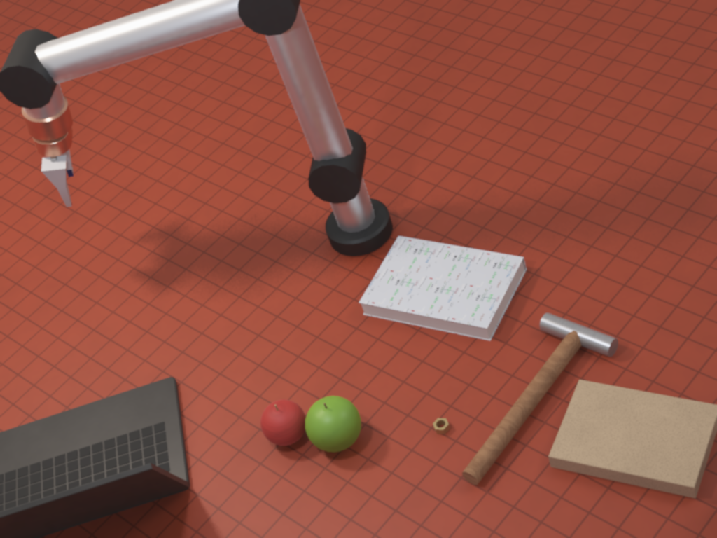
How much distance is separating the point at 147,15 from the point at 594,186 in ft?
2.39

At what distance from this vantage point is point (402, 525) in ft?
5.53

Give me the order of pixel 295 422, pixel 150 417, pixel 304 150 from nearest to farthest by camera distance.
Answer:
pixel 295 422 → pixel 150 417 → pixel 304 150

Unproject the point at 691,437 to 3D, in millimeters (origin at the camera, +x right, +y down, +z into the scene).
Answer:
(417, 211, 1640)

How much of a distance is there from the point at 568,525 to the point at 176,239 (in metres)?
0.88

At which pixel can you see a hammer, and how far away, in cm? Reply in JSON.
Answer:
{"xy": [538, 387], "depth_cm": 175.5}

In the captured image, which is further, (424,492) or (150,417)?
(150,417)

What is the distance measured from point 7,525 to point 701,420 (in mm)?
894

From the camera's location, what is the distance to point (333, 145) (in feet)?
6.29

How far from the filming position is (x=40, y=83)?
6.096 feet

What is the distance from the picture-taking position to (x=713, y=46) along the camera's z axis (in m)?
2.19

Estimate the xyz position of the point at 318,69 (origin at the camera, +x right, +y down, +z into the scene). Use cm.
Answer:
(-5.6, -28.0, 183.8)

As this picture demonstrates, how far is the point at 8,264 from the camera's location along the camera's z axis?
2253 mm

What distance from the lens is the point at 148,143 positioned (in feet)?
7.85

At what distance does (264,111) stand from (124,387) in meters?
0.64

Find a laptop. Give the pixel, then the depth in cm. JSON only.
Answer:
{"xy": [91, 457], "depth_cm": 188.2}

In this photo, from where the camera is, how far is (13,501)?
1.86 m

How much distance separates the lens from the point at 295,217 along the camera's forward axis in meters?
2.15

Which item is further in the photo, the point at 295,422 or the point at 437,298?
the point at 437,298
